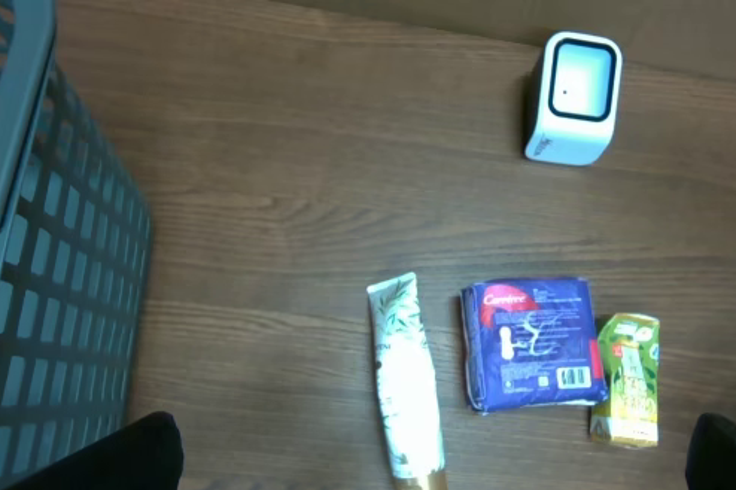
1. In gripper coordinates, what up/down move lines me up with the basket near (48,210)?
The up/down offset of the basket near (48,210) from the tool axis, in the gripper's own frame, is 0.8 inches down.
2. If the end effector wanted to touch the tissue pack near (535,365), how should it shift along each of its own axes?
Move 4.0 inches right, 8.3 inches down and 11.8 inches forward.
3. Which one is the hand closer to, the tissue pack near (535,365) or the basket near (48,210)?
The closer one is the basket.
